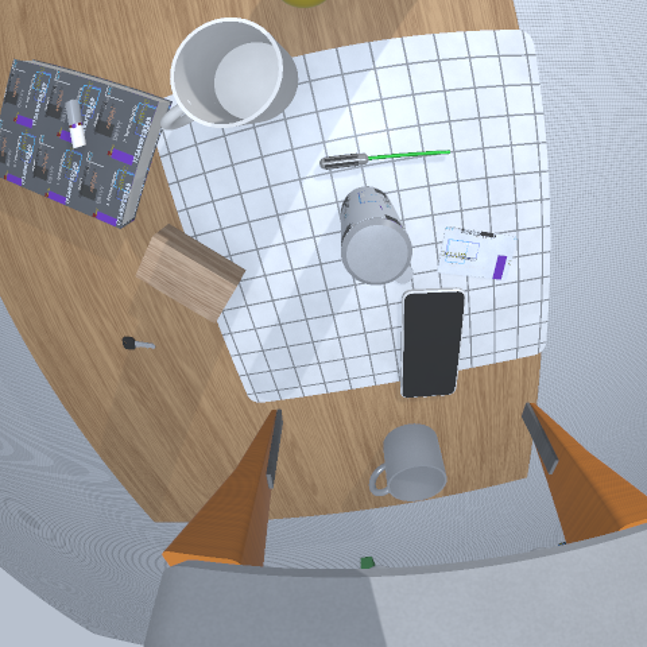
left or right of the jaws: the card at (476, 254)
The answer is right.

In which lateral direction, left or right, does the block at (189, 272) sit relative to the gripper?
I'd say left.

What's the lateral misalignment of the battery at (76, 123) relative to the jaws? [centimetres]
From here, 28.4 cm to the left.

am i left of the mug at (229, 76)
no

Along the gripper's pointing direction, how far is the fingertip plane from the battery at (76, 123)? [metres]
Roughly 0.258 m.

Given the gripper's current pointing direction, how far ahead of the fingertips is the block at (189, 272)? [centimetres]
Close to 26.2 cm.

